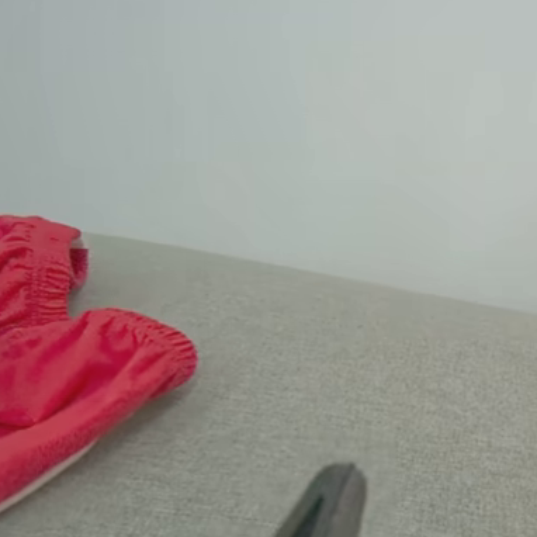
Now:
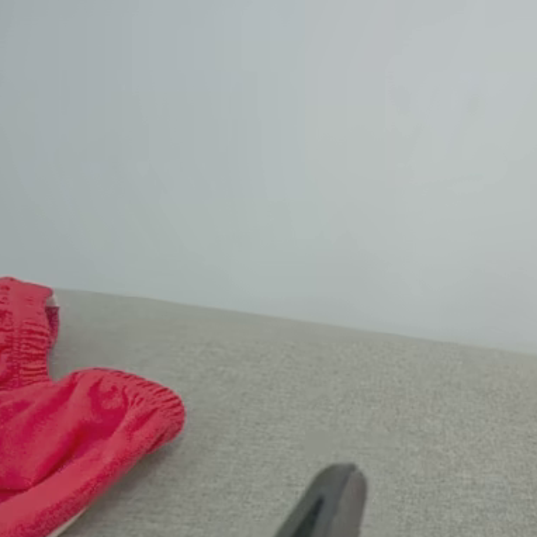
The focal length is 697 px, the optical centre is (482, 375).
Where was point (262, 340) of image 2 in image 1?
[288, 292]
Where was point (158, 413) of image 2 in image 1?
[166, 356]
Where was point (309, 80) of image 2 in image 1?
[355, 30]
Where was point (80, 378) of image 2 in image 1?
[92, 318]
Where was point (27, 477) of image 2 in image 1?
[32, 413]
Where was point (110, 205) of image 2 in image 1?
[155, 156]
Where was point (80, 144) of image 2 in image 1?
[127, 92]
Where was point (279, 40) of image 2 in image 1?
out of view
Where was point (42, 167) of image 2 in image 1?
[91, 116]
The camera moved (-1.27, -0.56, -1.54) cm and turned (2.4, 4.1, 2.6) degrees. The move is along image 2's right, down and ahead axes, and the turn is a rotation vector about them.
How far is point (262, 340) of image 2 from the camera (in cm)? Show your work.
In image 1: (288, 292)
Lens distortion: small
Without the rotation = (288, 292) rotated by (-2.4, -4.1, -2.6) degrees = (231, 330)
Parallax in x = 231 - 262 = -31 px
Pixels from centre = 231 - 482 = -251 px
Depth = (focal length * move right - pixels from centre * move ahead) / parallax = (697 * (-1.27) - (-251) * (-1.54)) / (-31) = (-885.19 - 386.54) / (-31) = -1271.73 / (-31) = 41.0 cm
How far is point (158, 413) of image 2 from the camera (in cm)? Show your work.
In image 1: (166, 356)
Lens distortion: small
Without the rotation = (166, 356) rotated by (-2.4, -4.1, -2.6) degrees = (104, 401)
Parallax in x = 104 - 158 = -54 px
Pixels from centre = 104 - 482 = -378 px
Depth = (focal length * move right - pixels from centre * move ahead) / parallax = (697 * (-1.27) - (-378) * (-1.54)) / (-54) = (-885.19 - 582.12) / (-54) = -1467.31 / (-54) = 27.2 cm
